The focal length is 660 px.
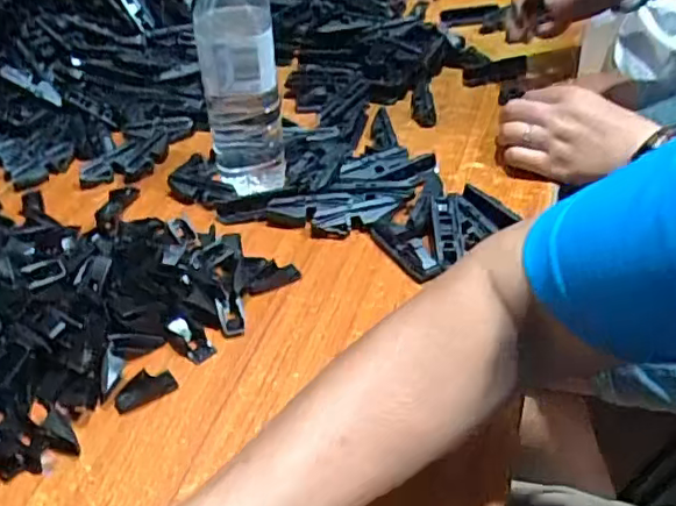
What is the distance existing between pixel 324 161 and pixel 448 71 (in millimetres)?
251

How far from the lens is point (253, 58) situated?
526mm

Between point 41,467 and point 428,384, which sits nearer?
point 428,384

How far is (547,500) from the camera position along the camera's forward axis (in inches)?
18.59

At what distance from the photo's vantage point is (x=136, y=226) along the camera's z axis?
555mm

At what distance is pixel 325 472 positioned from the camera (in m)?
0.29

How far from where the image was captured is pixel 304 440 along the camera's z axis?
0.964 feet

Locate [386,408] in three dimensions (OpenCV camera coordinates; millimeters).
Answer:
(22, 72, 301)

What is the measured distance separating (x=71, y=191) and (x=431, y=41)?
1.449 ft

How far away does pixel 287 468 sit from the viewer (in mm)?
287

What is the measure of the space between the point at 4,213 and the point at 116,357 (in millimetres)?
267

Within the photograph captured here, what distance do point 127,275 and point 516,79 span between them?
506mm

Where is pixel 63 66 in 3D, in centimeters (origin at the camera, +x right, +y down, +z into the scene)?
(-32.8, -22.2, 76.8)

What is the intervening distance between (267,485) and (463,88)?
58.6 cm

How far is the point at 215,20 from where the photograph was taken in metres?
0.52

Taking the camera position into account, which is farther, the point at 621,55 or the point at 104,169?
the point at 621,55

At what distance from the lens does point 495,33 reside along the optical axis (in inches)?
33.83

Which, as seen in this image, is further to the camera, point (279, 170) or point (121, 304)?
point (279, 170)

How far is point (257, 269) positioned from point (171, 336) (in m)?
0.09

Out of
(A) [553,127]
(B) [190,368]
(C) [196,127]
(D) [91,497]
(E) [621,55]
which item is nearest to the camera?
(D) [91,497]

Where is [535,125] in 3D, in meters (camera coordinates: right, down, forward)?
(0.174, -0.113, 0.611)

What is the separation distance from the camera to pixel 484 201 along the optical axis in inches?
21.86

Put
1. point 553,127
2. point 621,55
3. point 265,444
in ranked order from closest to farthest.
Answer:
1. point 265,444
2. point 553,127
3. point 621,55
